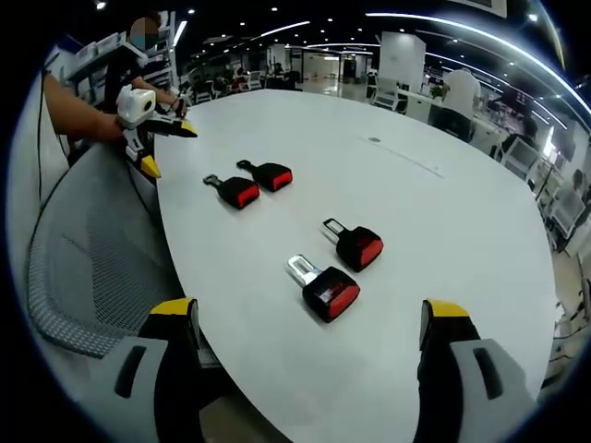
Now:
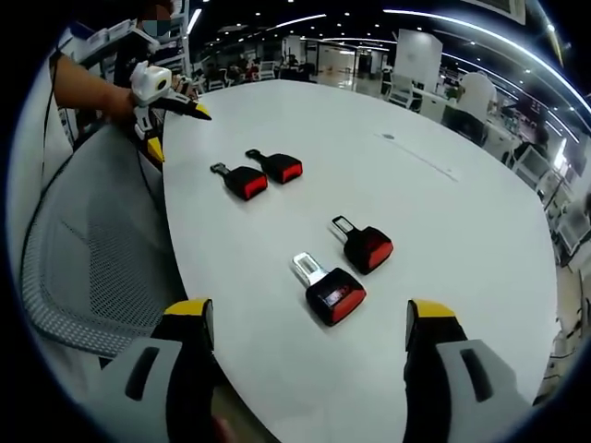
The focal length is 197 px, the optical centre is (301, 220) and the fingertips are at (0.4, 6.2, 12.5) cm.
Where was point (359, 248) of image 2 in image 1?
[351, 247]
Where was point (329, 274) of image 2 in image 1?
[323, 273]
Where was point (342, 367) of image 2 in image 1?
[342, 362]
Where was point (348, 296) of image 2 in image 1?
[343, 293]
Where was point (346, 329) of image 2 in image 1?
[344, 325]
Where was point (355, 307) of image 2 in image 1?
[351, 303]
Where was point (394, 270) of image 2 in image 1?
[386, 266]
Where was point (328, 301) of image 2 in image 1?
[324, 298]
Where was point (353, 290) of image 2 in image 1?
[347, 286]
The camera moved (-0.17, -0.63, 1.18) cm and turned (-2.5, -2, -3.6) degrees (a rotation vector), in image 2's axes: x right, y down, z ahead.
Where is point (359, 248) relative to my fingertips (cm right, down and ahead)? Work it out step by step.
Same point in image 1: (351, 247)
Lens distortion: small
Corrected for the turn = (351, 247) rotated by (2.5, 2, 3.6) degrees = (357, 242)
Parallax in y = 242 - 248 = -6 px, too small to triangulate
Depth by eye ~ 22.9 cm
Right of the camera ~ 7.0 cm
Down from the camera ~ 3.4 cm
Offset = (right, down, depth) - fingertips = (7.0, 3.4, 22.9) - (0.4, 6.2, 12.5) = (6.6, -2.8, 10.4) cm
If I closed now, would that point be between the fingertips? no
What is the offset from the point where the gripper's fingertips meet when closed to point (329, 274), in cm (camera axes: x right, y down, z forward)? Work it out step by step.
Same point in image 1: (323, 273)
Lens distortion: small
Corrected for the turn = (323, 273) rotated by (2.5, 2, 3.6) degrees = (327, 266)
Parallax in y = 266 - 274 = -8 px, too small to triangulate
Depth by eye ~ 20.5 cm
Right of the camera ~ 3.0 cm
Down from the camera ~ 5.9 cm
Offset = (right, down, depth) - fingertips = (3.0, 5.9, 20.5) - (0.4, 6.2, 12.5) = (2.6, -0.3, 8.0) cm
If I closed now, would that point be between the fingertips? no
